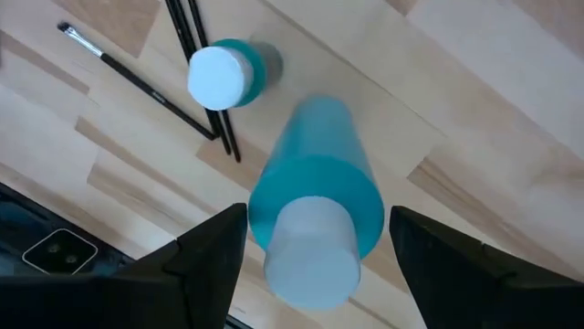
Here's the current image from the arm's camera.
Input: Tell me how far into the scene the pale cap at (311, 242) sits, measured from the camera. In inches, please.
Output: 3.1
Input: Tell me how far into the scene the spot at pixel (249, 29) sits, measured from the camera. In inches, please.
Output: 8.2
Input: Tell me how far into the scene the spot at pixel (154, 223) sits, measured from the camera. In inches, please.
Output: 11.2
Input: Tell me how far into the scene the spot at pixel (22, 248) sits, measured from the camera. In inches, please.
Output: 10.3
